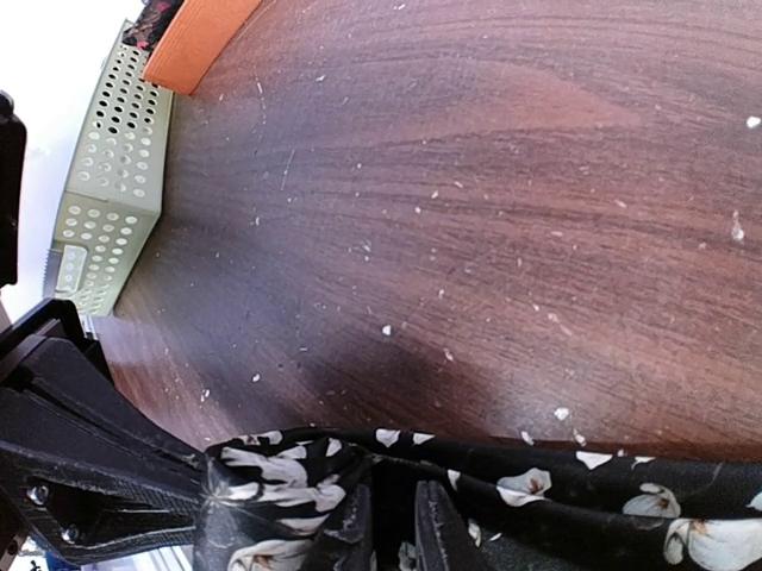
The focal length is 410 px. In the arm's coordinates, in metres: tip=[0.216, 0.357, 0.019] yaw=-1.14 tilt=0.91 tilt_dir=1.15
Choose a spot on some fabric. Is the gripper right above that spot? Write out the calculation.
Fabric: at (303, 499)
Where the gripper would land: (393, 500)
Gap right in the picture ≈ -0.003 m
Gap up in the picture ≈ 0.005 m
Picture right, in the arm's axes = (cos(yaw), sin(yaw)) = (cos(-1.14), sin(-1.14)) = (0.418, -0.909)
Picture up, in the arm's axes = (-sin(yaw), cos(yaw)) = (0.909, 0.418)
Move = gap right * picture right + gap up * picture up = -0.003 * (0.418, -0.909) + 0.005 * (0.909, 0.418) = (0.003, 0.005) m
Target = tip + move = (0.216, 0.357) + (0.003, 0.005) = (0.219, 0.362) m
Distance to move = sqrt(0.003^2 + 0.005^2) = 0.006 m
Lined up (within 0.02 m)? 0.006 < 0.02, so yes
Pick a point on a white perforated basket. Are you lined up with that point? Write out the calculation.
White perforated basket: at (110, 208)
Where the gripper would land: (393, 500)
Gap right in the picture ≈ -0.233 m
Gap up in the picture ≈ 0.144 m
Picture right, in the arm's axes = (cos(yaw), sin(yaw)) = (cos(-1.14), sin(-1.14)) = (0.418, -0.909)
Picture up, in the arm's axes = (-sin(yaw), cos(yaw)) = (0.909, 0.418)
Move = gap right * picture right + gap up * picture up = -0.233 * (0.418, -0.909) + 0.144 * (0.909, 0.418) = (0.034, 0.272) m
Target = tip + move = (0.216, 0.357) + (0.034, 0.272) = (0.250, 0.629) m
Distance to move = sqrt(0.034^2 + 0.272^2) = 0.274 m
Lined up (within 0.02 m)? 0.274 >= 0.02, so no
